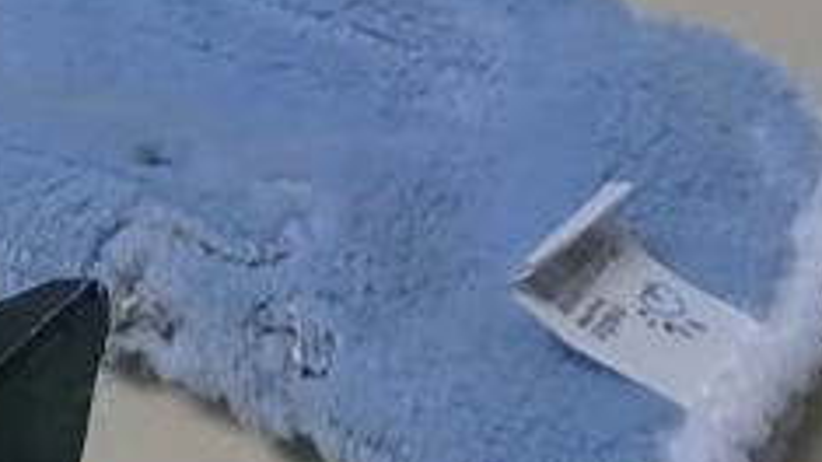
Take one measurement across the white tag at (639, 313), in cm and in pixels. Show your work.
True span ≈ 3.0 cm
Edge pixels: (560, 225), (703, 384)
Apparent span = sqrt((703 - 560)^2 + (384 - 225)^2) = 214 px
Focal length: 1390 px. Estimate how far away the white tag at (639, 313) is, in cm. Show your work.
Depth = focal length * true span / apparent span = 1390 * 3.0 / 214 = 19.5 cm
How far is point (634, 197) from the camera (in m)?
0.209
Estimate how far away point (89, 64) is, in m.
0.244
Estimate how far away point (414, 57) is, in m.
0.234
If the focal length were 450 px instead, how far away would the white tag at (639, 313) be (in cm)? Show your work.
Depth = focal length * true span / apparent span = 450 * 3.0 / 214 = 6.3 cm
